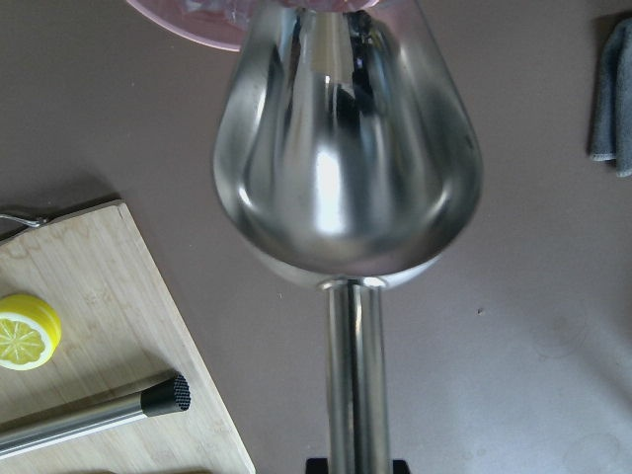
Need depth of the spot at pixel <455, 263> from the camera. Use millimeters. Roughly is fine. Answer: About 421mm.
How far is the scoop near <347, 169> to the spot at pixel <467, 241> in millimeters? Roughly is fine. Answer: About 314mm.
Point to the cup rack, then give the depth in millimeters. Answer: Can't see any cup rack.
